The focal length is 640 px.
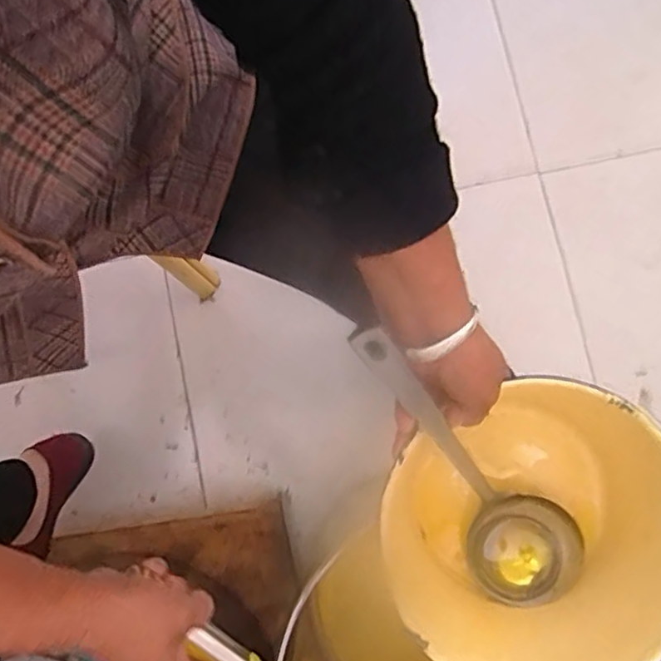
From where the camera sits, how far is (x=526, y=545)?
1.744 ft

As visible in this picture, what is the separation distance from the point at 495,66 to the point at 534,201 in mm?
221

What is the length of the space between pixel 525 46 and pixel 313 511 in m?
0.80

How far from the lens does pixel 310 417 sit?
3.190ft

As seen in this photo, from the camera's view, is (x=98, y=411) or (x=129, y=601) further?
(x=98, y=411)

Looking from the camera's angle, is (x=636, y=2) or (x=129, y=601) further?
(x=636, y=2)

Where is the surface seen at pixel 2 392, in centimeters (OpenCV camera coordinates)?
(-48.7, 9.1, 94.3)

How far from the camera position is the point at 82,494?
3.183ft

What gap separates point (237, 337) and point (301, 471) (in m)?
0.22

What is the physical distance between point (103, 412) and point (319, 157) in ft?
2.47

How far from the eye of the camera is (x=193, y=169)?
0.43 meters

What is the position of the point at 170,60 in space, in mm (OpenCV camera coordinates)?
(-100, -169, 394)

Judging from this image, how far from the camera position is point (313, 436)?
38.22 inches

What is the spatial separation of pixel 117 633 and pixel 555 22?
3.420ft

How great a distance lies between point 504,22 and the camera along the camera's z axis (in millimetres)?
1018

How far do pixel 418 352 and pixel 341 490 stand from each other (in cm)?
60.6

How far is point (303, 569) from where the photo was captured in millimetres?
944

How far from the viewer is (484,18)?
1.01m

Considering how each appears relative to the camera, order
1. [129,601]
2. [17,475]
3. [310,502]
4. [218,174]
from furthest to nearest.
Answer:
[310,502] > [17,475] > [218,174] > [129,601]

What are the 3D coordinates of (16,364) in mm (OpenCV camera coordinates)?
(-230, 25, 465)

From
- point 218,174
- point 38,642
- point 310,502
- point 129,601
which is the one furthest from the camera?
point 310,502

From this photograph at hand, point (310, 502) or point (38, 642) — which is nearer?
point (38, 642)

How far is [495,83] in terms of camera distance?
1.00 meters
